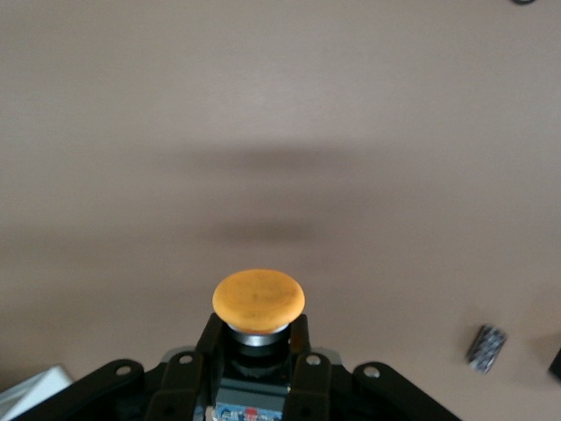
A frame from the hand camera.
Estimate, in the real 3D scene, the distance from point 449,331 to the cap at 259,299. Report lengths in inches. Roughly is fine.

18 inches

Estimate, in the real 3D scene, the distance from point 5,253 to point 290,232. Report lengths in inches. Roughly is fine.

15 inches

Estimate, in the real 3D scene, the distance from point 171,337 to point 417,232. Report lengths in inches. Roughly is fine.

15 inches

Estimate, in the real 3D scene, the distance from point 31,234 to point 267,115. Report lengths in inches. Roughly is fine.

14 inches

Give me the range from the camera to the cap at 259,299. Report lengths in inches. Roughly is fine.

6 inches

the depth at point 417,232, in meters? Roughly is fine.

0.46 meters

